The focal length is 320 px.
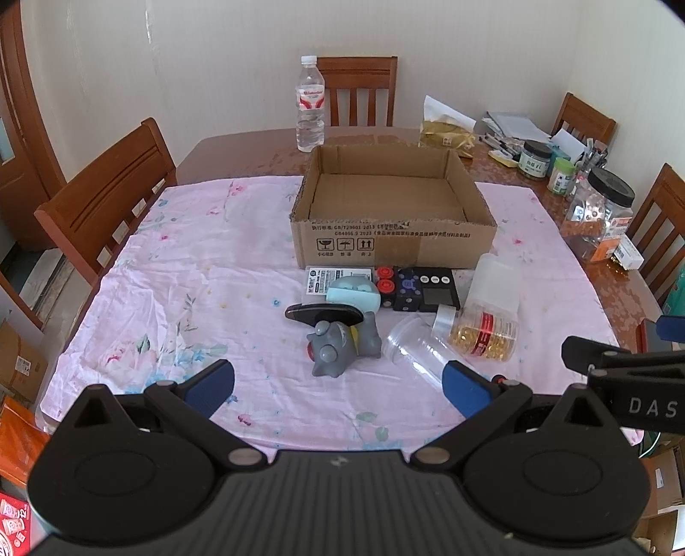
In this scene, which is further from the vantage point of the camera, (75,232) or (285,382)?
(75,232)

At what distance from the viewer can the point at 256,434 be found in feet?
0.871

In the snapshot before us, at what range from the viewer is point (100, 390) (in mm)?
74

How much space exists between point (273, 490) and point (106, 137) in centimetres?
196.4

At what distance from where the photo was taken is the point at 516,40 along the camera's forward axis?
961 mm

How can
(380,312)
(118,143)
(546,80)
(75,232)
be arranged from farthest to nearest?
(546,80)
(118,143)
(75,232)
(380,312)

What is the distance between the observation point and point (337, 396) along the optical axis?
0.293m

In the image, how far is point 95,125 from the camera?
120.2 centimetres

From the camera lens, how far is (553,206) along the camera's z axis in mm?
524

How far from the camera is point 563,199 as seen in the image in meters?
0.548

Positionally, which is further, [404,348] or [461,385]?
[404,348]

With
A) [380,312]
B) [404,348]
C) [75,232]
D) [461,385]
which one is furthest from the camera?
[75,232]

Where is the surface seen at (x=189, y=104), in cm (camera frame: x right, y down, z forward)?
(-71.0, -86.8, 122.1)

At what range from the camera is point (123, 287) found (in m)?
0.387

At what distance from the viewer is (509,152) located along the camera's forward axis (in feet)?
2.165

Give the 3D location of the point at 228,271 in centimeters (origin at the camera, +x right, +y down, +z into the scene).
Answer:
(-14.5, -2.0, 40.2)

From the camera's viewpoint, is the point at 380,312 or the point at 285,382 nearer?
the point at 285,382

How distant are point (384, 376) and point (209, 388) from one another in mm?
220

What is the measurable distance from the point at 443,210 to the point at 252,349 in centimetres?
35.0

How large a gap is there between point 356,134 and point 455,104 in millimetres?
871

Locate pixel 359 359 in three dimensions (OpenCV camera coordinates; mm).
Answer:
(21, 74, 320)

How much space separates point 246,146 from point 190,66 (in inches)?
34.67

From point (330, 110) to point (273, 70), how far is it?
1.064ft
